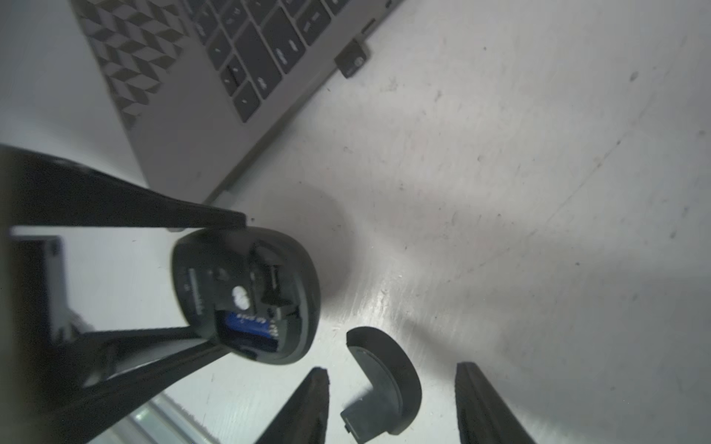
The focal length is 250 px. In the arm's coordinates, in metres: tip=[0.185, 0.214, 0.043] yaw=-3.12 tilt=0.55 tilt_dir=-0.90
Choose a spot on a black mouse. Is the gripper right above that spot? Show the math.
Black mouse: pixel (246, 296)
Spot straight below the gripper: (388, 335)
Offset right in the image ~ -0.069 m
Offset up in the image ~ 0.016 m
Image right, in the arm's axes = (cos(yaw), sin(yaw)) = (cos(-3.12), sin(-3.12)) = (-1.000, -0.022)
Image up, in the arm's axes = (-sin(yaw), cos(yaw)) = (0.022, -1.000)
Move = offset right * image right + offset up * image up = -0.069 * (-1.000, -0.022) + 0.016 * (0.022, -1.000) = (0.069, -0.014) m
Goal = tip + move = (0.185, 0.214) + (0.069, -0.014) = (0.254, 0.200) m
Distance to move = sqrt(0.069**2 + (-0.014)**2) = 0.070 m
Lined up (within 0.02 m)? 0.070 >= 0.02, so no
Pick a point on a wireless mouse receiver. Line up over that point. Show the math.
Wireless mouse receiver: pixel (351, 57)
Spot straight below the gripper: (388, 335)
Offset right in the image ~ -0.020 m
Offset up in the image ~ 0.130 m
Image right, in the arm's axes = (cos(yaw), sin(yaw)) = (cos(-3.12), sin(-3.12)) = (-1.000, -0.022)
Image up, in the arm's axes = (-sin(yaw), cos(yaw)) = (0.022, -1.000)
Move = offset right * image right + offset up * image up = -0.020 * (-1.000, -0.022) + 0.130 * (0.022, -1.000) = (0.023, -0.130) m
Goal = tip + move = (0.185, 0.214) + (0.023, -0.130) = (0.208, 0.084) m
Distance to move = sqrt(0.023**2 + (-0.130)**2) = 0.132 m
Lined up to begin with (within 0.02 m)? 0.132 >= 0.02, so no
